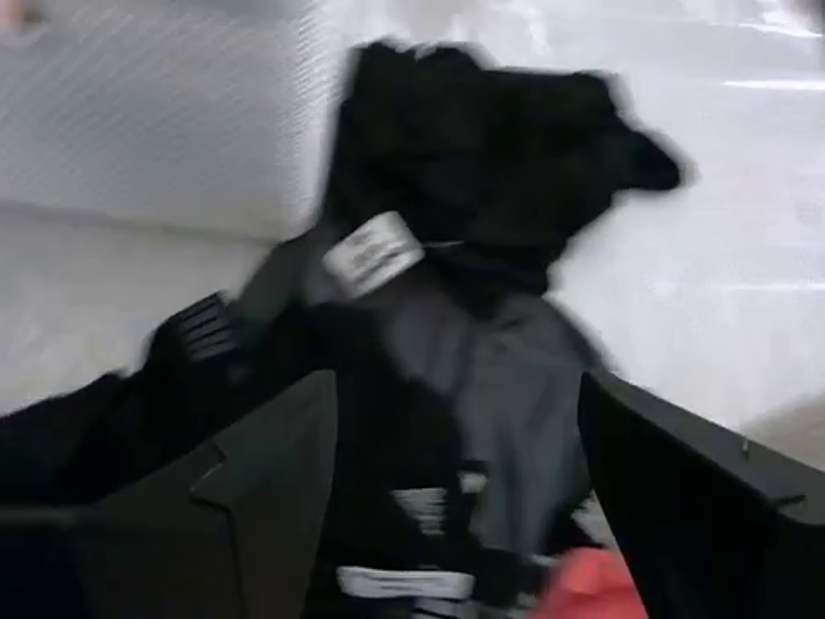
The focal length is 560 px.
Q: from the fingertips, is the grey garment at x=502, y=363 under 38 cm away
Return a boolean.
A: true
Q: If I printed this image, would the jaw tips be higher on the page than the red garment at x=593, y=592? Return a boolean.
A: True.
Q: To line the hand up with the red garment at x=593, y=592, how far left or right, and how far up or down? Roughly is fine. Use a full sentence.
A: In its own frame, the gripper should go toward the red garment at x=593, y=592 by 8 cm to the right and 17 cm down.
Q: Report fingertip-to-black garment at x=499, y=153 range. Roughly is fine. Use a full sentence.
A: From the fingertips, the distance to the black garment at x=499, y=153 comes to 31 cm.
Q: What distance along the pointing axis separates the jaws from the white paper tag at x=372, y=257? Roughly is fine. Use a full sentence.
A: Looking down the gripper's axis, the fingertips are behind the white paper tag at x=372, y=257 by 25 cm.
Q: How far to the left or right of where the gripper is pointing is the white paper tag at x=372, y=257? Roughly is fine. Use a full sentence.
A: The TCP must translate sideways to align with the white paper tag at x=372, y=257, by 3 cm to the left.
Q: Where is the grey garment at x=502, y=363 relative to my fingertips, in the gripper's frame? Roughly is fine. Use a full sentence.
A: The fingertips will meet the grey garment at x=502, y=363 after a gripper-frame move of 5 cm to the right, 10 cm down and 23 cm forward.
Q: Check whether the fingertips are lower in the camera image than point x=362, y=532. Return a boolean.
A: False.
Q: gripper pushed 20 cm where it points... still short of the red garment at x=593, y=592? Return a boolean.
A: false
